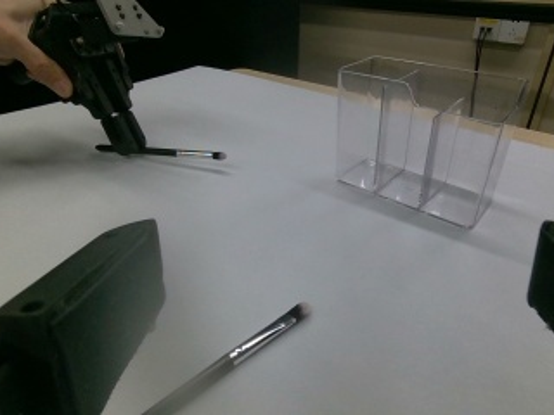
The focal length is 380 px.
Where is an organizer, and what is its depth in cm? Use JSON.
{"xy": [426, 114], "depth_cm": 26.3}
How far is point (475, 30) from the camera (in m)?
1.347
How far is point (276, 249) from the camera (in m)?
0.268
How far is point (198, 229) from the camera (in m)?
0.288
